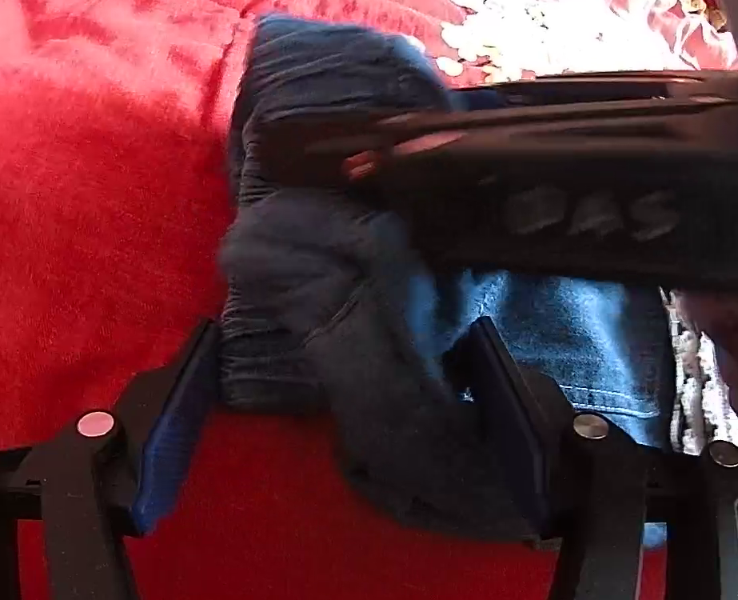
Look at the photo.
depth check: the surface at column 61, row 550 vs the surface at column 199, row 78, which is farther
surface at column 199, row 78
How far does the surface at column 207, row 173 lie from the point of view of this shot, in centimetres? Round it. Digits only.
14
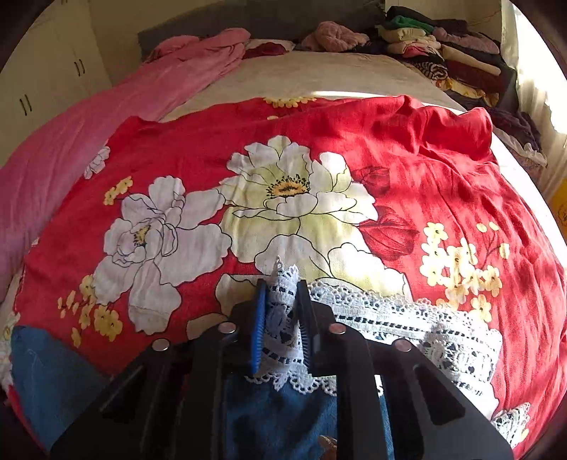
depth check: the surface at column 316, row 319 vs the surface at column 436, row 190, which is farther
surface at column 436, row 190
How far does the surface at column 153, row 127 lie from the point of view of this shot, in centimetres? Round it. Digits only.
36
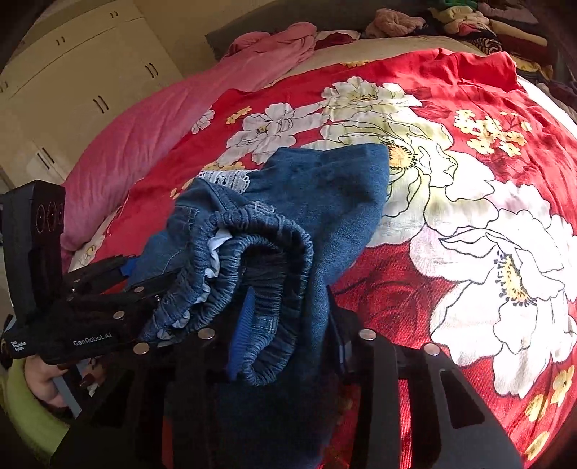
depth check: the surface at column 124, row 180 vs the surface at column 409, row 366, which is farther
surface at column 124, row 180
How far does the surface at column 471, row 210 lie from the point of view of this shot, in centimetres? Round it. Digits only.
10
